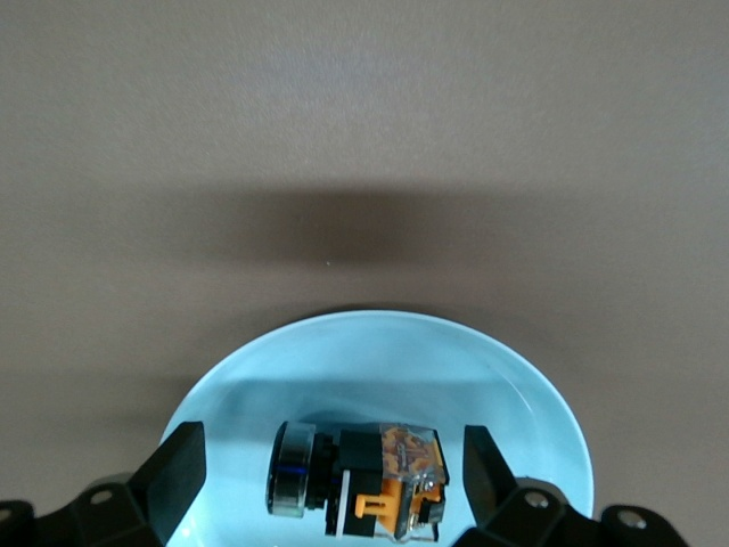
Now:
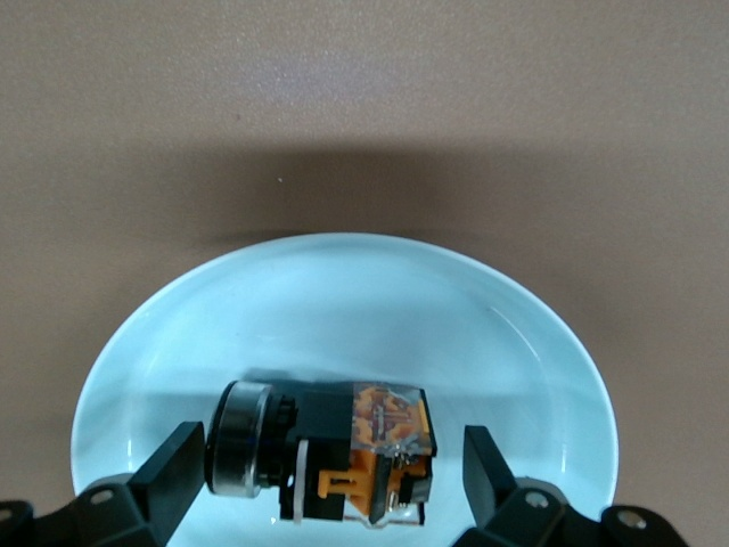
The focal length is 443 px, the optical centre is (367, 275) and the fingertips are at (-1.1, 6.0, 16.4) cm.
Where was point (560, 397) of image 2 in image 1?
[546, 437]
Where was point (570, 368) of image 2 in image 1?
[553, 415]
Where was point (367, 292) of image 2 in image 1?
[392, 352]
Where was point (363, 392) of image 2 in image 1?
[388, 432]
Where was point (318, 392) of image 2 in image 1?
[352, 431]
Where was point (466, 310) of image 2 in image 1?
[470, 367]
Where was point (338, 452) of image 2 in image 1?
[372, 480]
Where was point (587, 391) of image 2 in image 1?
[567, 434]
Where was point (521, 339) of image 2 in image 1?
[514, 390]
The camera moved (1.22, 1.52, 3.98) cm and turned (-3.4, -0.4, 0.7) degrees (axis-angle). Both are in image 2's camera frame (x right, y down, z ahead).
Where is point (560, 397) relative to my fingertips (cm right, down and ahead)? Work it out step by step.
Same point in image 1: (546, 437)
Lens distortion: small
With the camera's turn undone = (546, 437) rotated by (3.4, 0.4, -0.7) degrees = (548, 406)
Shift in x = 548 - 560 = -12 px
Pixels from centre = 548 - 367 = 181 px
Depth = (focal length * move right - pixels from centre * move ahead) / shift = (443 * 1.22 - 181 * 3.98) / (-12) = (540.46 - 720.38) / (-12) = -179.92 / (-12) = 15.0 cm
Right of the camera = (x - centre x) * depth / focal length = (560 - 367) * 15.0 / 443 = 6.5 cm
Down from the camera = (y - centre y) * depth / focal length = (397 - 275) * 15.0 / 443 = 4.1 cm
Offset = (right, down, depth) - fingertips = (6.5, 4.1, 15.0) - (-1.1, 6.0, 16.4) = (7.6, -1.9, -1.4) cm
Between the fingers? no
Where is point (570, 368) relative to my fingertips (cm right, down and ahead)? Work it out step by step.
Same point in image 1: (553, 415)
Lens distortion: small
With the camera's turn undone = (553, 415) rotated by (3.4, 0.4, -0.7) degrees = (555, 385)
Shift in y = 385 - 368 = 17 px
Pixels from centre = 385 - 275 = 110 px
Depth = (focal length * move down - pixels from centre * move ahead) / shift = (443 * 1.52 - 110 * 3.98) / 17 = (673.36 - 437.8) / 17 = 235.56 / 17 = 13.9 cm
Right of the camera = (x - centre x) * depth / focal length = (570 - 367) * 13.9 / 443 = 6.4 cm
Down from the camera = (y - centre y) * depth / focal length = (368 - 275) * 13.9 / 443 = 2.9 cm
Offset = (right, down, depth) - fingertips = (6.4, 2.9, 13.9) - (-1.1, 6.0, 16.4) = (7.5, -3.1, -2.5) cm
Between the fingers? no
